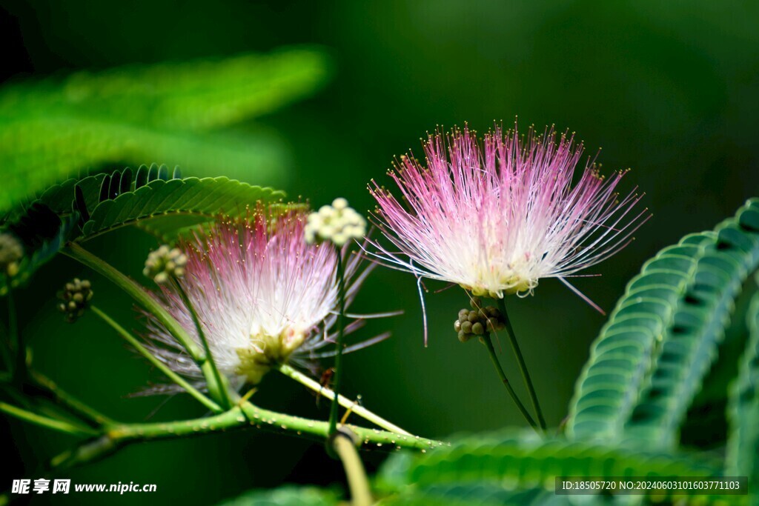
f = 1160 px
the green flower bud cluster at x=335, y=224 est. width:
1.1 centimeters
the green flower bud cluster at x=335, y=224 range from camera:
20.4 centimeters
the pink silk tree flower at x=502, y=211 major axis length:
5.4 centimeters
